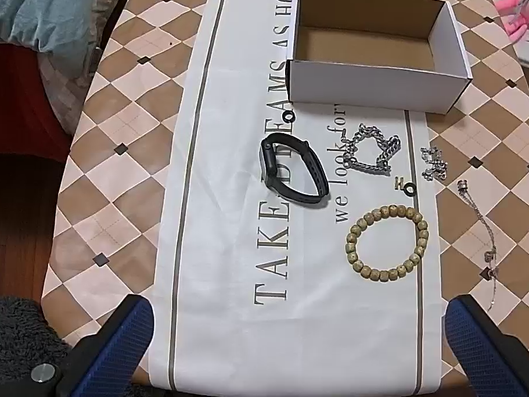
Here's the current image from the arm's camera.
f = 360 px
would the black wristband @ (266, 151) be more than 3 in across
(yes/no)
No

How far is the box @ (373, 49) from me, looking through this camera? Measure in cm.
It's about 39.6 cm away.

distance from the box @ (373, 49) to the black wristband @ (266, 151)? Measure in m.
About 0.196 m apart.

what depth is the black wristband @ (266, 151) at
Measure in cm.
31.8 cm.

